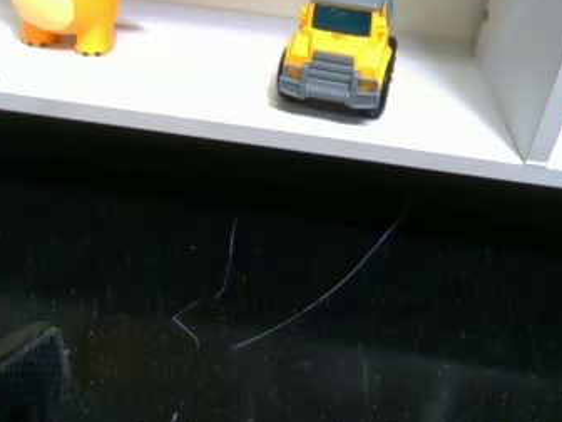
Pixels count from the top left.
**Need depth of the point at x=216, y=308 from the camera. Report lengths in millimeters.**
315

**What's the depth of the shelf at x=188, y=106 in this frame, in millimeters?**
307

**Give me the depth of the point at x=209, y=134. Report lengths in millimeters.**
301

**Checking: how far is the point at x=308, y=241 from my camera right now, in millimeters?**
371

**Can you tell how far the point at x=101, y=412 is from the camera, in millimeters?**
256

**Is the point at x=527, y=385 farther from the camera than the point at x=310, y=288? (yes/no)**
no

